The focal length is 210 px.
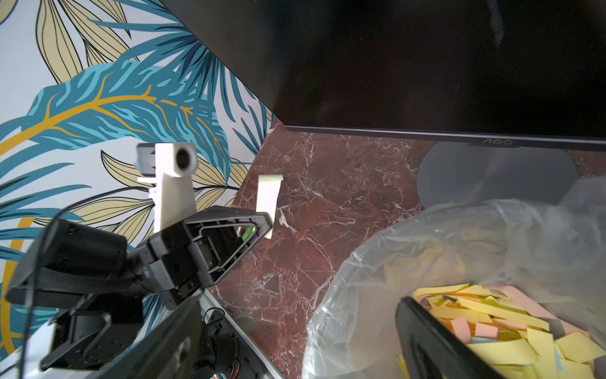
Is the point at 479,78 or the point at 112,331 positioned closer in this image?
the point at 479,78

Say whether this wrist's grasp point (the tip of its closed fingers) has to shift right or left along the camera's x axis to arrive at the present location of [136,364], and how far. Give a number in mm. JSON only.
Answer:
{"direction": "left", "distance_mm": 46}

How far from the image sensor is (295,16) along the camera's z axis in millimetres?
183

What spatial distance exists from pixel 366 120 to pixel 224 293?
533mm

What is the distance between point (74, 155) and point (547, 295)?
29.82 inches

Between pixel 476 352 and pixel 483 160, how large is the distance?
0.268m

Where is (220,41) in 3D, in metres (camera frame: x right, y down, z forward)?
(-0.093, -0.162, 0.255)

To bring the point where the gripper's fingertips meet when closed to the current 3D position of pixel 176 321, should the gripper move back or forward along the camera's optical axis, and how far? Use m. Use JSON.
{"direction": "back", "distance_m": 0.019}

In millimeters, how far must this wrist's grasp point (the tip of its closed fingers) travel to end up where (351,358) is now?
112

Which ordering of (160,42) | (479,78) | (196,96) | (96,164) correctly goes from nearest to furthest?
(479,78)
(96,164)
(160,42)
(196,96)

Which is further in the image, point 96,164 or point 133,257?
point 96,164

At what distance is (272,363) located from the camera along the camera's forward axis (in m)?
0.427

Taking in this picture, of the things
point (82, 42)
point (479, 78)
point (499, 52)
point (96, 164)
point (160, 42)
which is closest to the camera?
point (499, 52)

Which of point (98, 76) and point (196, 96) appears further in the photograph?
point (196, 96)

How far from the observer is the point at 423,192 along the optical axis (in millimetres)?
394

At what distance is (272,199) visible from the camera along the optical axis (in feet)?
0.643

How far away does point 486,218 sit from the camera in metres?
0.128

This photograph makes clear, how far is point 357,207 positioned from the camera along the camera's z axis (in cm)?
46.1

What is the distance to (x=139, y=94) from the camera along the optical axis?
508mm

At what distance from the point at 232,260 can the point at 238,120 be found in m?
0.593

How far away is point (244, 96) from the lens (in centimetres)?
71.7

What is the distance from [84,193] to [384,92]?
63.4 cm

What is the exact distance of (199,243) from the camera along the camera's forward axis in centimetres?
20.3

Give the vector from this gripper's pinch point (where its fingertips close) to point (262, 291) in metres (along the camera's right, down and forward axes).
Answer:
(-0.085, 0.183, 0.412)

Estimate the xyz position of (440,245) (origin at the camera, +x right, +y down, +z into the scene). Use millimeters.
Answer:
(105, 40, 155)

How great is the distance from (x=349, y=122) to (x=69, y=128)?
1.846 feet

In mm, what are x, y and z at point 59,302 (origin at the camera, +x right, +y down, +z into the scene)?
(-223, 101, 198)
